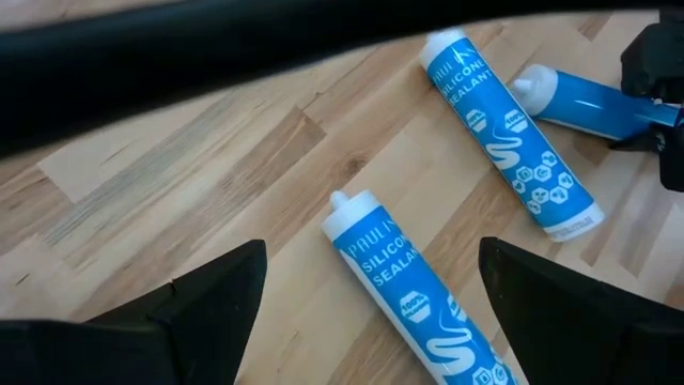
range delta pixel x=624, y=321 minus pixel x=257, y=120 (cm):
-24.8
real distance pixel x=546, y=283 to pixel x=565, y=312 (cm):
0.7
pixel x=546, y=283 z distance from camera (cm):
7.6
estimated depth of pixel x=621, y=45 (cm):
43.4
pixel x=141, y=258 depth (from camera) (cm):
25.5
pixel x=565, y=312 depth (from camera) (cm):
7.1
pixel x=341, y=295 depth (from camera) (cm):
27.6
